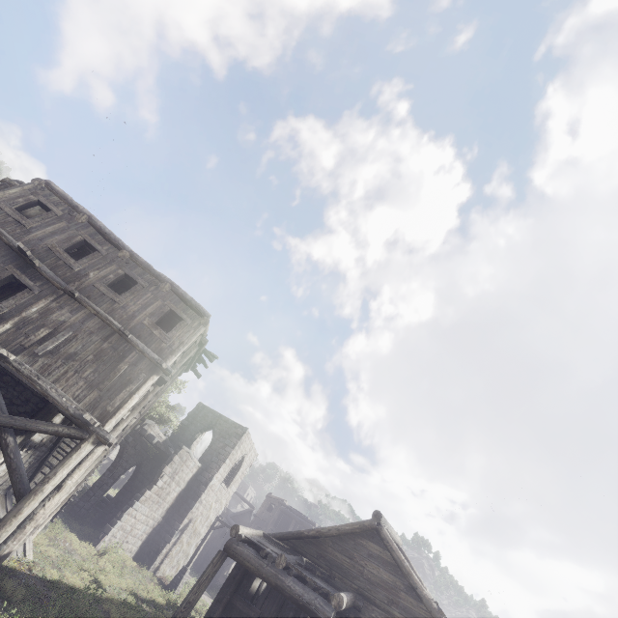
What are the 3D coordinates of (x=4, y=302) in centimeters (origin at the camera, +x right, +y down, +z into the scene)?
(-1028, -21, 1042)

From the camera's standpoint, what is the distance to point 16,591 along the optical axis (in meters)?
9.47

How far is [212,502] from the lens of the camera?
1048 inches

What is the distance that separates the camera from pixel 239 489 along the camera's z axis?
59.5 m

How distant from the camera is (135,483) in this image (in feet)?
78.7

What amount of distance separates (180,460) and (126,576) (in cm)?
670

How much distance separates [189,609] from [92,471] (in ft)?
26.7

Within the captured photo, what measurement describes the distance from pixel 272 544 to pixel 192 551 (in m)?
18.4

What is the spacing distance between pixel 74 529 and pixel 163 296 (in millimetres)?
16386

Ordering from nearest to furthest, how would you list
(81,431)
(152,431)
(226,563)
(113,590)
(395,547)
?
(81,431) < (395,547) < (113,590) < (152,431) < (226,563)

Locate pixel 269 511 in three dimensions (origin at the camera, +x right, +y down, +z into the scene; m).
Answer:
(-5.12, 26.47, 40.44)

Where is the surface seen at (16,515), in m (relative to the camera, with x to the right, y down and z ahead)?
(-7.96, 5.62, 8.42)

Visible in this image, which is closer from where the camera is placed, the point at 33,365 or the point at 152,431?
the point at 33,365

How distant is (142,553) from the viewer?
22.0 metres

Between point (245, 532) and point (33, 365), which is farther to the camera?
point (245, 532)

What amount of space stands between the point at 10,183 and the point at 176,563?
91.4ft

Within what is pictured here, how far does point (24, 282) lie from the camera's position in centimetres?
1093

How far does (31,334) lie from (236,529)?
10.3 meters

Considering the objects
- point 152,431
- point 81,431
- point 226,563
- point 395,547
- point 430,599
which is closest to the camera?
point 81,431

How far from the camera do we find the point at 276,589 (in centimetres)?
1052

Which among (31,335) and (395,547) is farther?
(395,547)

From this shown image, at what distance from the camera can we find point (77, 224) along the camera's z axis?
12883 mm

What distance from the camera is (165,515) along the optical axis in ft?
76.4
